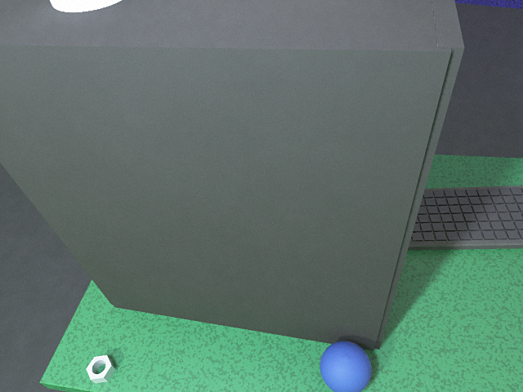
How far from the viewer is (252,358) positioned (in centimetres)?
59.4

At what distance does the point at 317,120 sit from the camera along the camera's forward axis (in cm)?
30.4

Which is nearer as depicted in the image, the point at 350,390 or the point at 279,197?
the point at 279,197

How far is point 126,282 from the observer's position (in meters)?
0.59

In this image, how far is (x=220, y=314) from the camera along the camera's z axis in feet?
1.99

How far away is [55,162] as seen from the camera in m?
0.41

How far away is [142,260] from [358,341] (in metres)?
0.32

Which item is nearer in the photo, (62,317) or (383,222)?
(383,222)

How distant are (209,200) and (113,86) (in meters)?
0.14

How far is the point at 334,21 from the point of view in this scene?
286 millimetres

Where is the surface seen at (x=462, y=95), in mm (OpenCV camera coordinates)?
(1023, -512, 2081)

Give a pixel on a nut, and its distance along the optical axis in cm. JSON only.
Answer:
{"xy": [96, 366], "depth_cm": 60.2}

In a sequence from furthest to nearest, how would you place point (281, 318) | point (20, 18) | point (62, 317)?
1. point (62, 317)
2. point (281, 318)
3. point (20, 18)

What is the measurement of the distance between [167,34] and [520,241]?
639mm

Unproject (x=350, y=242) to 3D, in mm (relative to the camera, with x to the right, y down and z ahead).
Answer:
(89, 47, 407)

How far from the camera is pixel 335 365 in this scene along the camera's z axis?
51.5 centimetres

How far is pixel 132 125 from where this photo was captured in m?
0.35

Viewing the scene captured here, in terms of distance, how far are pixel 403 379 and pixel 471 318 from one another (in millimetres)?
142
